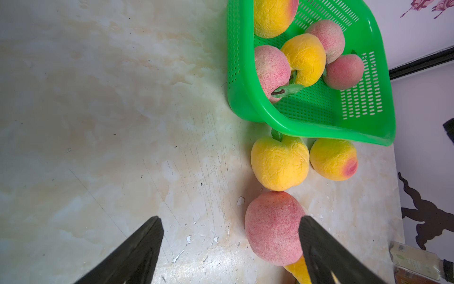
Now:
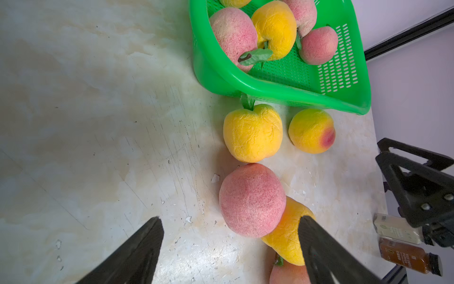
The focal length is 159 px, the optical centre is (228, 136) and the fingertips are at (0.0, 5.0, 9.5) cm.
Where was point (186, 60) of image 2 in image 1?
[220, 87]
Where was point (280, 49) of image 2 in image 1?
[309, 80]
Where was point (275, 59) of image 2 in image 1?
[302, 87]
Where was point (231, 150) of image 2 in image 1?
[259, 177]
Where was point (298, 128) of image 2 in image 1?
[320, 155]
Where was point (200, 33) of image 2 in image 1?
[246, 75]
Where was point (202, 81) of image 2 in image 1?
[234, 108]
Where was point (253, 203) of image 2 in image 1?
[281, 234]
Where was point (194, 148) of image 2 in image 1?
[224, 171]
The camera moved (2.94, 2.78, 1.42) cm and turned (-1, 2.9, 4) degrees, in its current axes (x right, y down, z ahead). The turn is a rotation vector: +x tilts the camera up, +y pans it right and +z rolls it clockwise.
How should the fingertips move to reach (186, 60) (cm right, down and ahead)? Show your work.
Same point in image 1: (220, 87)
Lens distortion: small, but non-square pixels can throw off triangulation
Depth by eye: about 21.6 cm
Right of the camera: about -5.7 cm
Down from the camera: about -9.7 cm
From the fingertips = (right, down, depth) - fingertips = (-5.7, -9.7, 21.6) - (0.0, 5.0, 9.5) = (-5.7, -14.7, 12.1) cm
Between the fingers? no
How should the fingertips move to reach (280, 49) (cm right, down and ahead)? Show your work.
Same point in image 1: (309, 80)
Lens distortion: small, but non-square pixels can throw off triangulation
Depth by eye: about 24.6 cm
Right of the camera: about 8.1 cm
Down from the camera: about -12.6 cm
From the fingertips = (right, down, depth) - fingertips = (8.1, -12.6, 24.6) - (0.0, 5.0, 9.5) = (8.1, -17.6, 15.1) cm
Between the fingers? no
